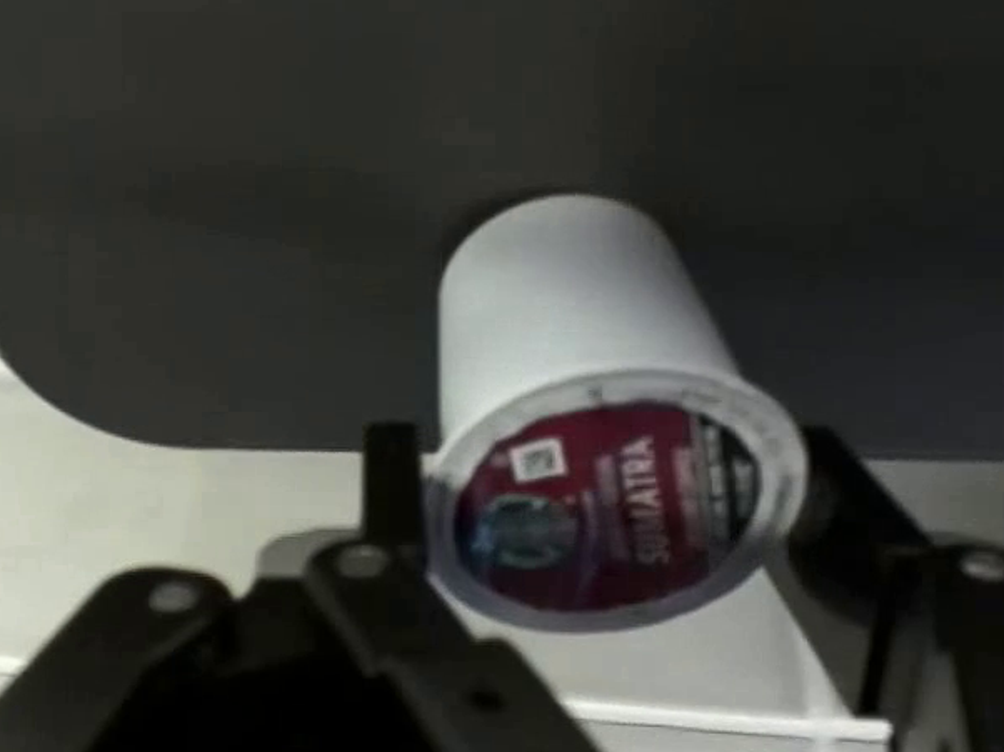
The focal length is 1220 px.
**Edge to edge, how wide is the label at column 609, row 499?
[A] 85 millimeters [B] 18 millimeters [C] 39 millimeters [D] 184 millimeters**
C

